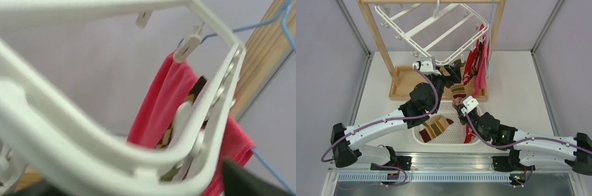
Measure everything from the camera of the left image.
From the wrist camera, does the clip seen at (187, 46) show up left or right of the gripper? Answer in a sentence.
It's right for the clip seen at (187, 46).
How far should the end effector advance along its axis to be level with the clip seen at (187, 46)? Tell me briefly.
237 mm along the approach axis.
